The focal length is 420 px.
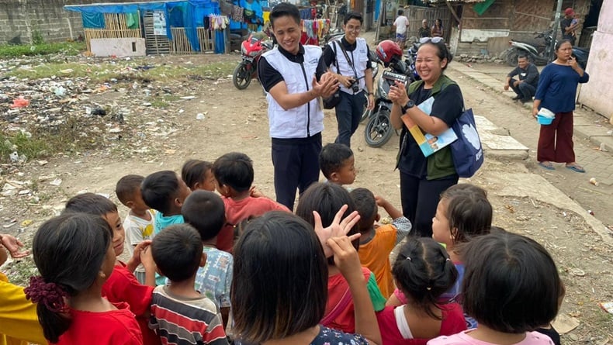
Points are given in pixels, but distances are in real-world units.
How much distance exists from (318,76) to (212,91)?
701 cm

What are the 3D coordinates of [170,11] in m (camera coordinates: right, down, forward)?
(-5.23, -6.20, 16.31)

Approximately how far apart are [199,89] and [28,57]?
8772 millimetres

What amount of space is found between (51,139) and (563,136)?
6769 millimetres

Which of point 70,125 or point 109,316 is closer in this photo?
point 109,316

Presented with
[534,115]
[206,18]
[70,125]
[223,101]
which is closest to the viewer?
[534,115]

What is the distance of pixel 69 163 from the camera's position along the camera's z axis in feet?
17.9

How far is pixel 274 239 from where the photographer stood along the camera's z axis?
1.09m

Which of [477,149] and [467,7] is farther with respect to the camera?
[467,7]

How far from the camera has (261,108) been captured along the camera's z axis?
325 inches

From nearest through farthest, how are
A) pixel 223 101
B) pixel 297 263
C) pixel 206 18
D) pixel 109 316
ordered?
pixel 297 263
pixel 109 316
pixel 223 101
pixel 206 18

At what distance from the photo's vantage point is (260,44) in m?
9.60

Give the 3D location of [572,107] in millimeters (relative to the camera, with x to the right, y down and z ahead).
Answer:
(3223, -790, 5148)

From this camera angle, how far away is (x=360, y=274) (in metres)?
1.31

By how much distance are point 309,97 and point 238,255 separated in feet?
5.63

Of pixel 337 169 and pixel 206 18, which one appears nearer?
pixel 337 169

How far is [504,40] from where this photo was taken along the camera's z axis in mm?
13227

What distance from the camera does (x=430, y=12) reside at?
16344mm

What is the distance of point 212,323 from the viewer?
1611 mm

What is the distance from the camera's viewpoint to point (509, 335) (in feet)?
4.10

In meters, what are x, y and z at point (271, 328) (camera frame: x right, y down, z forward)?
(-0.09, 0.40, 1.08)

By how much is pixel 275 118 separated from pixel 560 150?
4.16 meters

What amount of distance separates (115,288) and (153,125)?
5725mm
